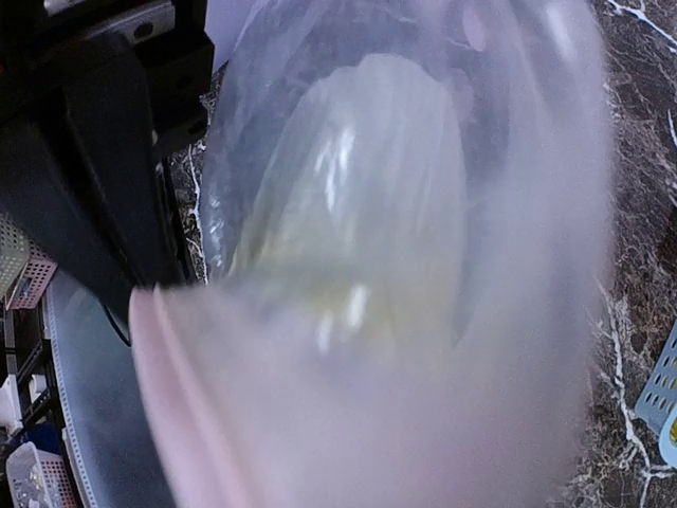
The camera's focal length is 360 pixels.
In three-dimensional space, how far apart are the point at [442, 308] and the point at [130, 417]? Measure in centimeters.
approximately 46.7 centimeters
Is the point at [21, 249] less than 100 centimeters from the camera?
yes
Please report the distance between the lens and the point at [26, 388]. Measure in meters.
approximately 0.675 meters
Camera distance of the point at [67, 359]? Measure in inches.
approximately 22.5 inches
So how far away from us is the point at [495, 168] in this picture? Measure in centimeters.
approximately 29.0 centimeters
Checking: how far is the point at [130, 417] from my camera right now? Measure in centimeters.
approximately 44.8 centimeters
